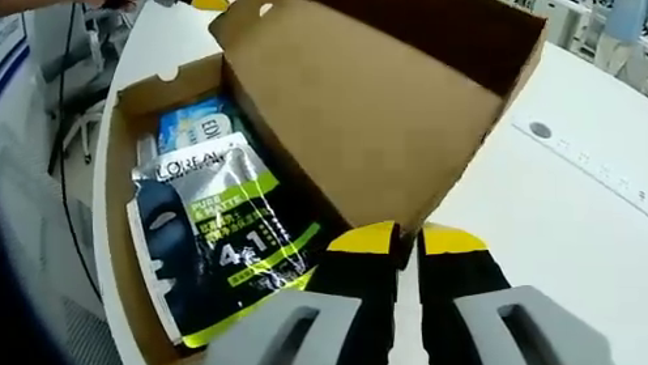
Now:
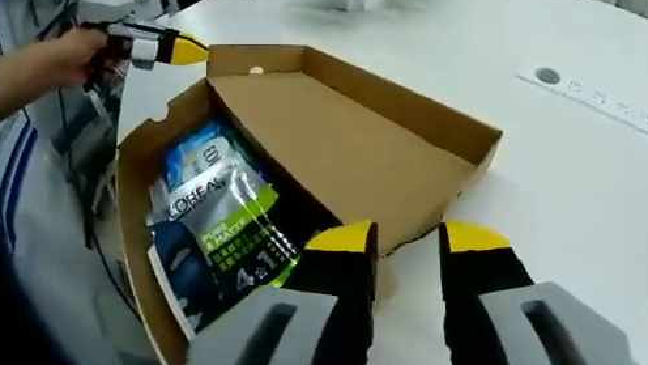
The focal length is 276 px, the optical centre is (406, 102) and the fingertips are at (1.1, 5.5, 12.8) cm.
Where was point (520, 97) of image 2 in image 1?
[513, 145]
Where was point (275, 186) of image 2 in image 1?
[275, 173]
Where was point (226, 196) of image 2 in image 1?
[223, 171]
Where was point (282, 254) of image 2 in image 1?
[274, 238]
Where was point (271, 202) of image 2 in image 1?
[270, 187]
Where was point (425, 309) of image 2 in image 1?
[403, 312]
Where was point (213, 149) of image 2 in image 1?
[213, 124]
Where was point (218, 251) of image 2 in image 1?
[206, 222]
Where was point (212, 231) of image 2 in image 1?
[203, 202]
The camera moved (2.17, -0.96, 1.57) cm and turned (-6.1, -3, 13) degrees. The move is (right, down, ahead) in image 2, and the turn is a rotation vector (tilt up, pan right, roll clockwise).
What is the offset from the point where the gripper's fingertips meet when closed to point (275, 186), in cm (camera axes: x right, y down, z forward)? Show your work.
In image 1: (275, 173)
Lens distortion: too large to triangulate
Depth ≈ 18.5 cm
Right of the camera ≈ -9.9 cm
Down from the camera ≈ 6.4 cm
From the fingertips = (right, down, depth) − fingertips = (-9.9, 6.4, 18.5) − (1.1, 5.5, 12.8) = (-11.0, 0.9, 5.7) cm
Between the fingers? no
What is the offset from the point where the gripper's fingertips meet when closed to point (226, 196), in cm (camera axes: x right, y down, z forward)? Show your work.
In image 1: (223, 171)
Lens distortion: too large to triangulate
Depth ≈ 17.4 cm
Right of the camera ≈ -14.1 cm
Down from the camera ≈ 7.4 cm
From the fingertips = (right, down, depth) − fingertips = (-14.1, 7.4, 17.4) − (1.1, 5.5, 12.8) = (-15.2, 1.9, 4.6) cm
Between the fingers? no
